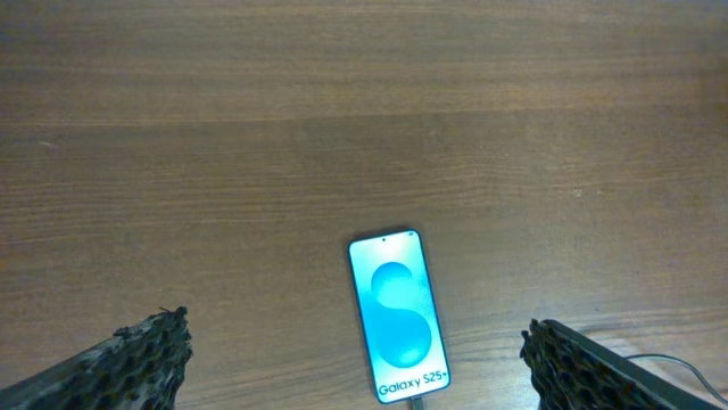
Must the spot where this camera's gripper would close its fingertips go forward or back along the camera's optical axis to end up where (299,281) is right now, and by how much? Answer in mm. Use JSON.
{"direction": "forward", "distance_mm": 266}

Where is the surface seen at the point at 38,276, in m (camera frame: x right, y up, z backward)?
(-0.292, -0.063, -0.327)

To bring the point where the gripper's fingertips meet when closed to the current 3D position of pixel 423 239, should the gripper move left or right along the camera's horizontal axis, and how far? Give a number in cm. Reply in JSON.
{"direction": "right", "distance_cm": 6.3}

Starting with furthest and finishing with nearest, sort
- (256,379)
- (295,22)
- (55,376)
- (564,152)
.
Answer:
(564,152) → (295,22) → (256,379) → (55,376)

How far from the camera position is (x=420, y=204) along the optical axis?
0.393 metres

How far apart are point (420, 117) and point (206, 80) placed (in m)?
0.228

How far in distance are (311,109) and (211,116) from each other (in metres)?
0.101

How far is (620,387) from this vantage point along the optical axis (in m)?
0.066

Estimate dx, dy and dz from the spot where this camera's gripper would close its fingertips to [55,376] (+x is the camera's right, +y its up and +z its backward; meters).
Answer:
(-0.052, 0.005, 0.033)

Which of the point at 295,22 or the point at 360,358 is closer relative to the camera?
the point at 360,358

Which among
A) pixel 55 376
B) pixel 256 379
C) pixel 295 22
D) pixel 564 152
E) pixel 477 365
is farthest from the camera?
pixel 564 152

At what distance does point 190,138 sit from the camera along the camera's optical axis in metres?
0.366

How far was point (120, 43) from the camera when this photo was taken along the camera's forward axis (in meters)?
0.369

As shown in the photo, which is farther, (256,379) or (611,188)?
(611,188)

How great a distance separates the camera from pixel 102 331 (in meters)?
0.328

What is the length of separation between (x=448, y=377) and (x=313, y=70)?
1.135 feet

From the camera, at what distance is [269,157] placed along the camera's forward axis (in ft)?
1.231

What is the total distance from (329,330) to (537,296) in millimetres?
226

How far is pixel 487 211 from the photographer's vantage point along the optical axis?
0.403 metres

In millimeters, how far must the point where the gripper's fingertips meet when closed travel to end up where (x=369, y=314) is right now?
274

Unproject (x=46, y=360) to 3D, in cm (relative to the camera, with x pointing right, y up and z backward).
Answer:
(-27.7, -13.5, -31.8)

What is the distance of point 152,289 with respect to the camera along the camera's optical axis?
340 mm

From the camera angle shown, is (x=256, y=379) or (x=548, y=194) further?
(x=548, y=194)

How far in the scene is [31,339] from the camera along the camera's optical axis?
0.319 metres

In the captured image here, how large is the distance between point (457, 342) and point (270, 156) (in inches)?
10.60

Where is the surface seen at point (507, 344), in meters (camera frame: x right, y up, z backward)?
(0.150, -0.145, -0.384)

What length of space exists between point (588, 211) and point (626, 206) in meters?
0.051
